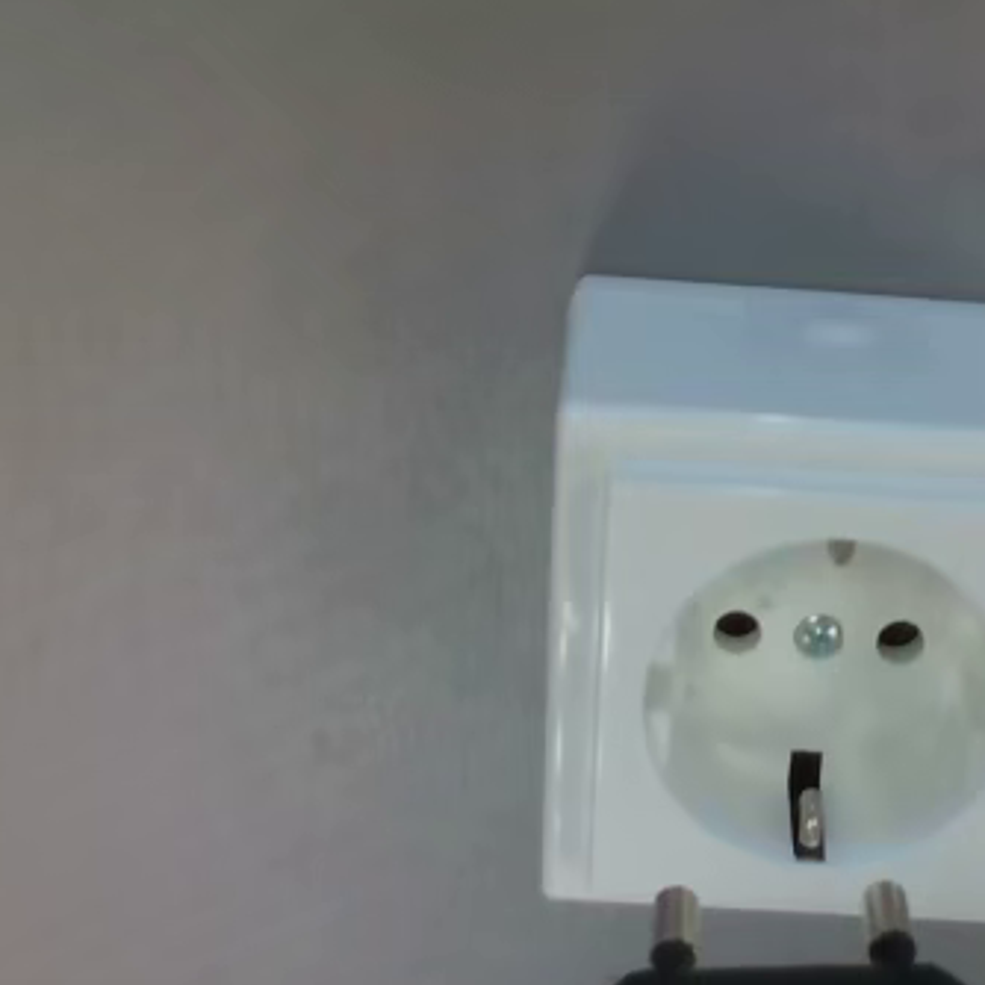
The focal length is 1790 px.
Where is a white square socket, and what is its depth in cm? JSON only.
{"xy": [841, 532], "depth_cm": 18.2}
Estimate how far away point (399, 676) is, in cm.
24.6
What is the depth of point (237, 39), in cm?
20.9
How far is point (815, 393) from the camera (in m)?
0.189
